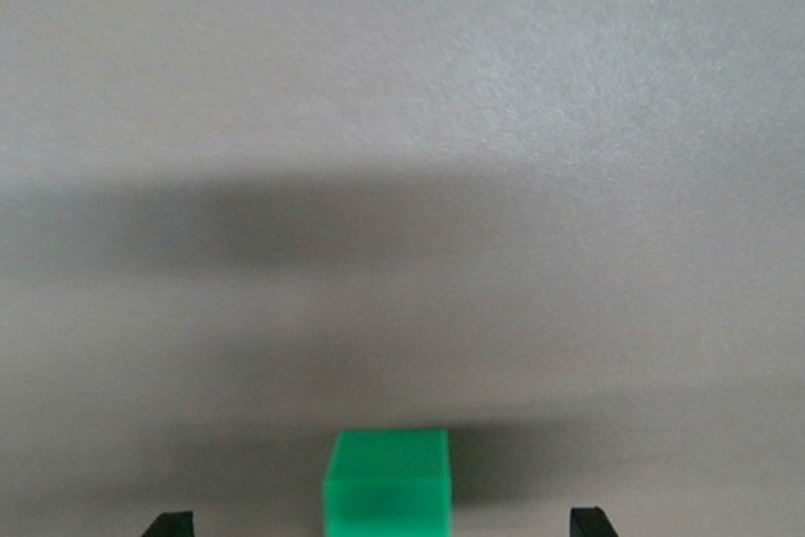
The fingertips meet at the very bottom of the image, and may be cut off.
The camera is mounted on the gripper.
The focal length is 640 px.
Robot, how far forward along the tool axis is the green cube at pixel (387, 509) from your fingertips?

1.0 centimeters

